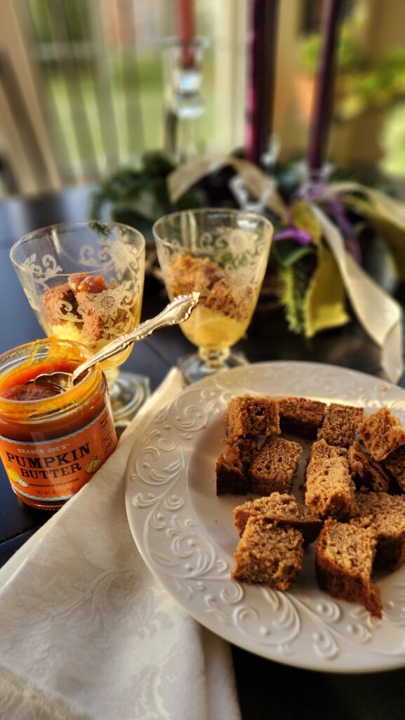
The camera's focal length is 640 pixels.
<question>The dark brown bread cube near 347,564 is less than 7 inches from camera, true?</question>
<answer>No.</answer>
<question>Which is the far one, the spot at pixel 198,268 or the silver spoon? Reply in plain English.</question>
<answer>The spot at pixel 198,268.</answer>
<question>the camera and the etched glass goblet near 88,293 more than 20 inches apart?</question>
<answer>No.</answer>
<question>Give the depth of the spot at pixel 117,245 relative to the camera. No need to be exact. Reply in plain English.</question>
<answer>Approximately 19 inches.</answer>
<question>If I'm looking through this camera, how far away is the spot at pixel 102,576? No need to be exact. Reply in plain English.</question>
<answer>15 inches or so.</answer>
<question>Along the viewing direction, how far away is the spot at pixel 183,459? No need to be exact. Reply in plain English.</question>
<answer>17 inches from the camera.</answer>
